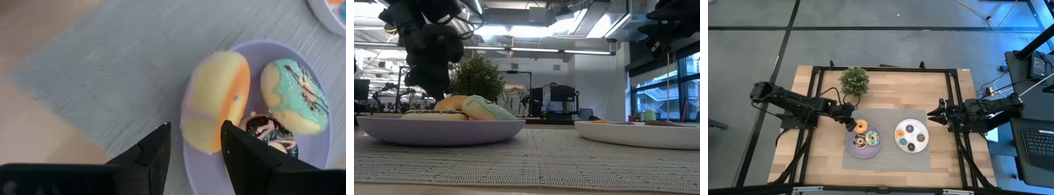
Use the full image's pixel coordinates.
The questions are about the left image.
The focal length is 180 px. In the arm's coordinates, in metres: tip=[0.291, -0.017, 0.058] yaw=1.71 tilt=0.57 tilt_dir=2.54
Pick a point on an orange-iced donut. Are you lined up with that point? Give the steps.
Orange-iced donut: at (216, 105)
Going straight down, the gripper lands at: (180, 127)
Gap right in the picture ≈ 0.018 m
Gap up in the picture ≈ 0.015 m
Picture right, in the arm's axes = (cos(yaw), sin(yaw)) = (cos(1.71), sin(1.71)) = (-0.139, 0.990)
Picture up, in the arm's axes = (-sin(yaw), cos(yaw)) = (-0.990, -0.139)
Move = gap right × picture right + gap up × picture up = 0.018 × (-0.139, 0.990) + 0.015 × (-0.990, -0.139) = (-0.017, 0.016) m
New position = tip + move = (0.291, -0.017) + (-0.017, 0.016) = (0.274, -0.001) m
Length of the move = √((-0.017)² + 0.016²) = 0.023 m
Lined up (within 0.02 m)? 0.023 ≥ 0.02, so no
